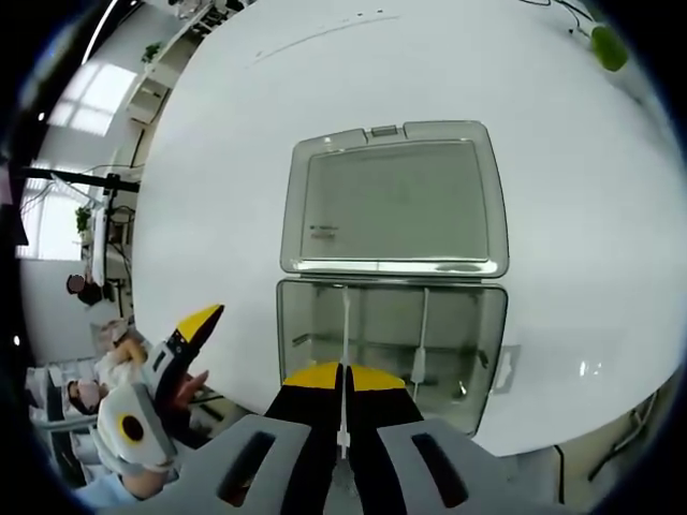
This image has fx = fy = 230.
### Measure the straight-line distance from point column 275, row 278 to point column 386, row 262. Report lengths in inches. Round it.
5 inches

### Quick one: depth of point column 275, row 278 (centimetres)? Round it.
22 centimetres

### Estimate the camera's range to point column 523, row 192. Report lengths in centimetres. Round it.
14 centimetres

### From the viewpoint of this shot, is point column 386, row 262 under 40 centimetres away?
Yes

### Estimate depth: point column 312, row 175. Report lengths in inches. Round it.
7 inches

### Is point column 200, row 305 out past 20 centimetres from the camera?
Yes

